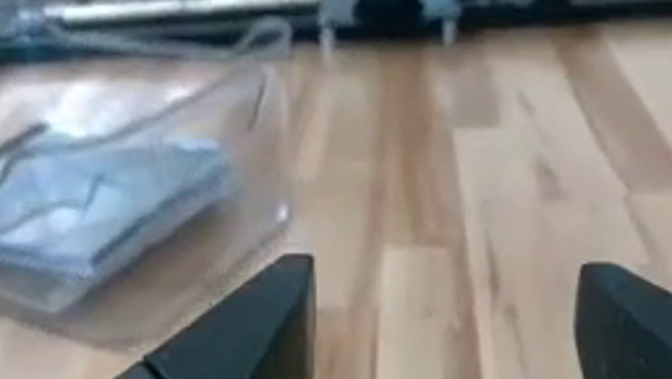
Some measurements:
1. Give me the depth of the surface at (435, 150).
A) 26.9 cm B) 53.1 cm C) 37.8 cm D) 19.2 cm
B
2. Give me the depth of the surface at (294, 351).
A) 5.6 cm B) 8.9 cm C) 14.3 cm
B
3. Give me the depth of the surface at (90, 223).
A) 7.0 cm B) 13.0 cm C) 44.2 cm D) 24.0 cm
C
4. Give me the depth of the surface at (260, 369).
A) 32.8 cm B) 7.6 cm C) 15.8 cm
B
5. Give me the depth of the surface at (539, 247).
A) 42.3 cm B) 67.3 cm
A
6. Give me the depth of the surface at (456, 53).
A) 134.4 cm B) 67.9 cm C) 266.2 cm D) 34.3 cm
B
